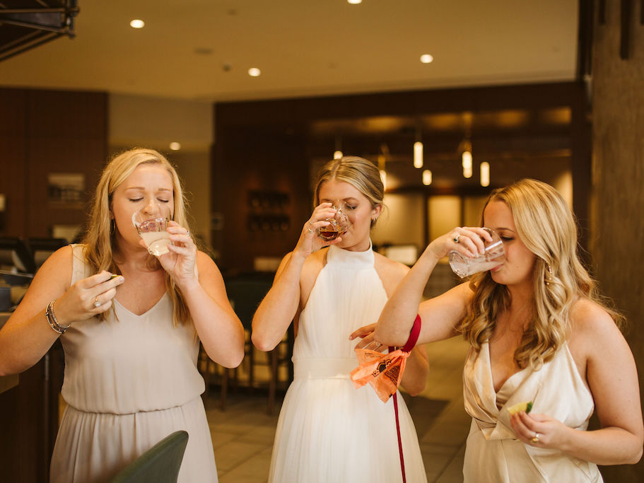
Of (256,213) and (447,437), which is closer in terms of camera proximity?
(447,437)

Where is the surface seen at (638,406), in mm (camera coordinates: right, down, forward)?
(804, 418, 1466)

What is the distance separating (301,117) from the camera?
10283 millimetres

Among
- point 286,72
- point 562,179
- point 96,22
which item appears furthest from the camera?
point 562,179

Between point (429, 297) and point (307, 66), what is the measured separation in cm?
540

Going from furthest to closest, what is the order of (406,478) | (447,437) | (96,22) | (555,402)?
1. (96,22)
2. (447,437)
3. (406,478)
4. (555,402)

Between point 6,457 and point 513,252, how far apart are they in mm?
2162

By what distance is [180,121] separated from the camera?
1055 centimetres

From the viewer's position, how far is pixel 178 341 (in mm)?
1706

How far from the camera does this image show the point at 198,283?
164cm

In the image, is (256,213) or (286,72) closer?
(286,72)

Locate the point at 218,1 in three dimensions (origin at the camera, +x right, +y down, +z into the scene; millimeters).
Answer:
(-1047, -2424, 5905)

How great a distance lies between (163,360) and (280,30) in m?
5.83

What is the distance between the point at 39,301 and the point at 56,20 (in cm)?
334

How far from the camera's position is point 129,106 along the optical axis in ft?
33.2

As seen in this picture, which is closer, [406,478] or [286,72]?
[406,478]

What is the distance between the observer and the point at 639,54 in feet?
9.69

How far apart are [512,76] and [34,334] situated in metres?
8.60

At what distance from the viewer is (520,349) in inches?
61.3

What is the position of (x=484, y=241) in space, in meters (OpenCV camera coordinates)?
(0.42, 0.00, 1.50)

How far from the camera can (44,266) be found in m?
1.71

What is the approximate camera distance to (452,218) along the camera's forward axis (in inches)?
484

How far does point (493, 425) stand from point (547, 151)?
9.82 m
